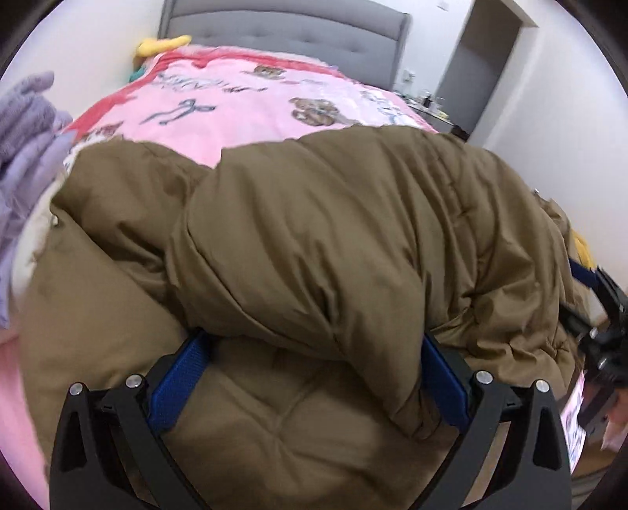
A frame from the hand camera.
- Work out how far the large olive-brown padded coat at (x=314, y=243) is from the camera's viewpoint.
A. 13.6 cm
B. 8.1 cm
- B.
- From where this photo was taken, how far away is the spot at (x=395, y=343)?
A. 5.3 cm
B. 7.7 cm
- B.
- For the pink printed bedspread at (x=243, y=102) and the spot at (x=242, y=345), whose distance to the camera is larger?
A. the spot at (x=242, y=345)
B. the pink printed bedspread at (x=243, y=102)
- B.
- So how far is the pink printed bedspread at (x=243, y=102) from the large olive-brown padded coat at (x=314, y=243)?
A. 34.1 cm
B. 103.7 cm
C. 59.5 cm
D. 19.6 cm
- C.
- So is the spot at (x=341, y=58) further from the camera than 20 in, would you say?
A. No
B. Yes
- B.
